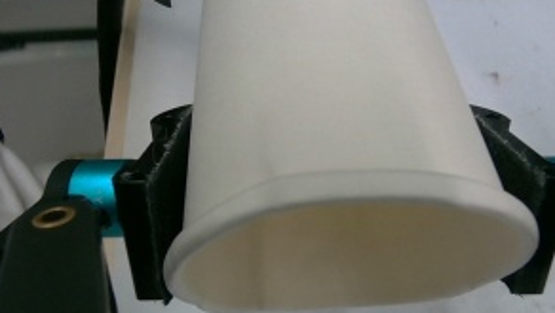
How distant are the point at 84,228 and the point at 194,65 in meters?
0.249

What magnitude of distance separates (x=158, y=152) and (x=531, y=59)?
1.042ft

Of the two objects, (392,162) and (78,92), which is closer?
(392,162)

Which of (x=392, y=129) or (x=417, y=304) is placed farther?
(x=417, y=304)

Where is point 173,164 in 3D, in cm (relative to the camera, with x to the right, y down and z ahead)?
(-2.2, 0.2, 8.9)

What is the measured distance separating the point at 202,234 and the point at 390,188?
32 millimetres

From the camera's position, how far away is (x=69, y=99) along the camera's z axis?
1.253 meters

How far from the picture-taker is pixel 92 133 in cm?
116.1

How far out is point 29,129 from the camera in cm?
117.3

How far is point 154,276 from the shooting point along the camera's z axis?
0.274ft

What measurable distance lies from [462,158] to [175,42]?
11.43 inches

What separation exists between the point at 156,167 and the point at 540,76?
30.8 centimetres

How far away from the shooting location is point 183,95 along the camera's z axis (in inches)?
11.08

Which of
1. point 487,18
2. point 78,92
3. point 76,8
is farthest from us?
point 76,8

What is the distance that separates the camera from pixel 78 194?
3.28 inches

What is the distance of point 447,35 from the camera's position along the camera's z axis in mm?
328

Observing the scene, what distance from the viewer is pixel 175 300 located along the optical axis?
0.190m

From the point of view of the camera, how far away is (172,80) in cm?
29.2

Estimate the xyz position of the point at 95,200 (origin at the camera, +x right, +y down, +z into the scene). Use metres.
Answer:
(-0.036, 0.009, 0.084)

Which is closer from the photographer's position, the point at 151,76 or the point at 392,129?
the point at 392,129

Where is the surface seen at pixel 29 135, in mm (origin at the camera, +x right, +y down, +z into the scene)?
(-683, -58, 1159)

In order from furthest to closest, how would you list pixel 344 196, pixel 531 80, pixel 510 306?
pixel 531 80
pixel 510 306
pixel 344 196

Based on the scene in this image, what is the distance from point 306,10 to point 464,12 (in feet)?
1.063
